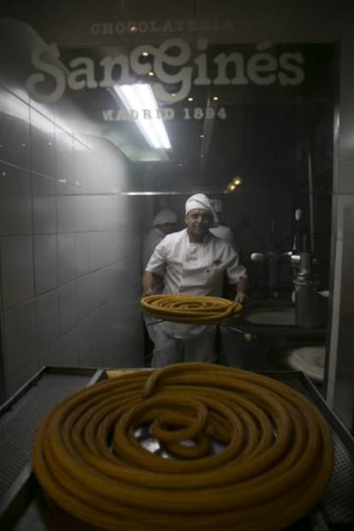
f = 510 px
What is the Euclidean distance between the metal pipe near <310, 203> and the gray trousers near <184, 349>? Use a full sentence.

Between the metal pipe near <310, 203> and the gray trousers near <184, 349>, the distance is 4.3 ft.

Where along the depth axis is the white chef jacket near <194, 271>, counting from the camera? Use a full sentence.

The white chef jacket near <194, 271> is at a depth of 11.2 ft.

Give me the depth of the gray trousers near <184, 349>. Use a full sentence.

The z-distance from the camera to the gray trousers near <184, 349> is 11.7 ft.

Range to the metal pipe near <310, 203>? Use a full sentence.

From the viewpoint of this photo, the metal pipe near <310, 203> is 10.2 ft away.

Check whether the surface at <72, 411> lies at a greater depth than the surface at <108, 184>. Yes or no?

No.

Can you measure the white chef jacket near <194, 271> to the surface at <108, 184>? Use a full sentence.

The actual distance between the white chef jacket near <194, 271> and the surface at <108, 184> is close to 2.7 ft.

